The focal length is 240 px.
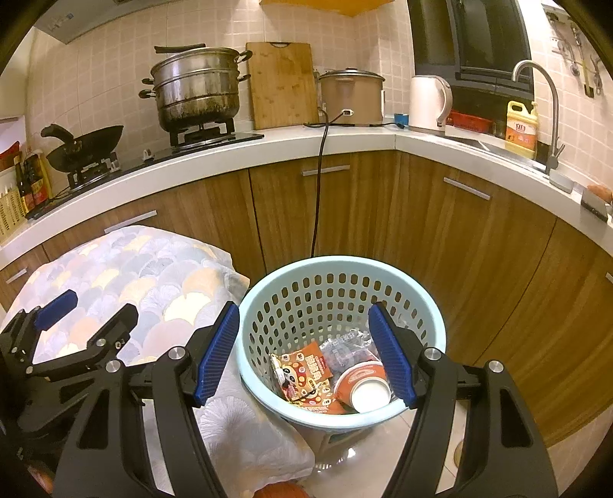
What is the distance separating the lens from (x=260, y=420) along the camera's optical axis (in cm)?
17.0

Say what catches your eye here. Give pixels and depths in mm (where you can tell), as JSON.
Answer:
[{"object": "orange snack wrapper", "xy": [306, 373], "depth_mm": 334}, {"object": "black cord", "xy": [318, 192]}, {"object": "rice cooker", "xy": [350, 97], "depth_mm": 737}, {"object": "light blue perforated trash basket", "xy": [341, 268], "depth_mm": 384}, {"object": "steel steamer pot", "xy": [197, 88], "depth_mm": 502}, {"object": "cloth-covered table", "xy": [126, 275], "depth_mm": 272}]

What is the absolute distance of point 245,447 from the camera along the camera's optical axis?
0.151m

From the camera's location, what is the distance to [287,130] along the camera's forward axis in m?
0.728

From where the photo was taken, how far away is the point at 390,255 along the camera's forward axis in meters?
0.836

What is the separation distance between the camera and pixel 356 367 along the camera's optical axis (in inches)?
12.70

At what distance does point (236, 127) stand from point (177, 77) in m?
0.461

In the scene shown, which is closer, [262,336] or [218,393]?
[218,393]

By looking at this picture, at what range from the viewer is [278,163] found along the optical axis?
523 millimetres

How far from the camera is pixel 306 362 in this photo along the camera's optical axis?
0.343 m

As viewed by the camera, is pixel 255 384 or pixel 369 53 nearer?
pixel 255 384

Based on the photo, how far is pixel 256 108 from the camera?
875 mm

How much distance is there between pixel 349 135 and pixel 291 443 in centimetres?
63.3

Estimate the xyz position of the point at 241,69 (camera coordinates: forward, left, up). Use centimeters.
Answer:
(78.6, 28.0, 78.8)

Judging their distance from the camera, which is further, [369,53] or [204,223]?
[369,53]

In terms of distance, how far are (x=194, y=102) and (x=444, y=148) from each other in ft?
2.260

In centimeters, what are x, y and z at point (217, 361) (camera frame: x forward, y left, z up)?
(8.3, 3.6, -4.5)

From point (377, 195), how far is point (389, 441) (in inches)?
31.41
